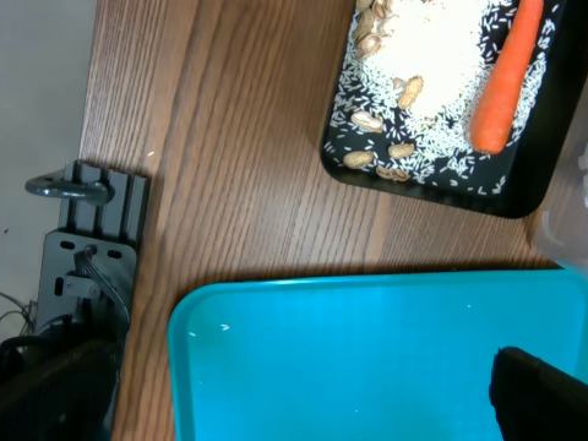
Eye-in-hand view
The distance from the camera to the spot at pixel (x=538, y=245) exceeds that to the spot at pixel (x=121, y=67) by 2.0 inches.
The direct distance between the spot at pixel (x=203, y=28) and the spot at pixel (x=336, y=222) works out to 7.3 inches.
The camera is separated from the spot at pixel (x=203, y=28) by 12.0 inches.
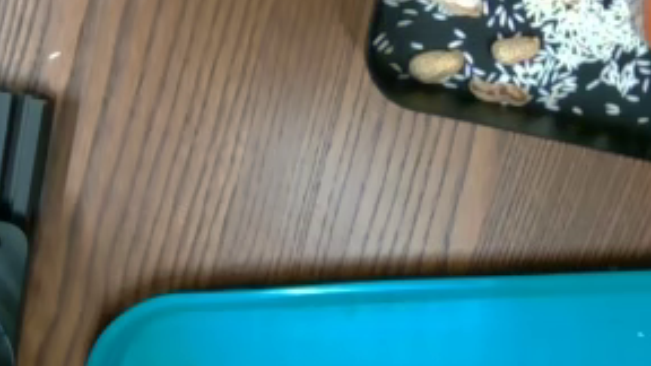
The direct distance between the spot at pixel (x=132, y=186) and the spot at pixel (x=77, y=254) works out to 1.6 inches.
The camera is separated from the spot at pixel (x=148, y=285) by 13.7 inches.
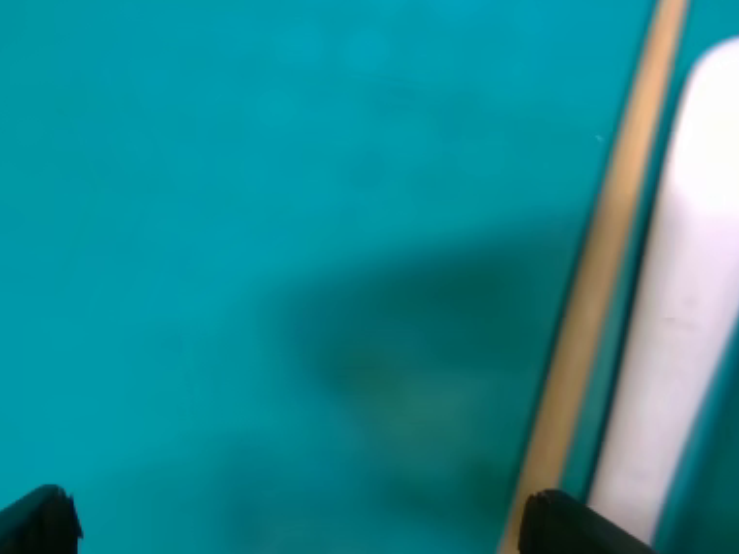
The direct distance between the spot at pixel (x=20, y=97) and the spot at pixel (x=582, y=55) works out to 6.1 inches.
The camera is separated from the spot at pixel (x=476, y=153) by 5.8 inches.
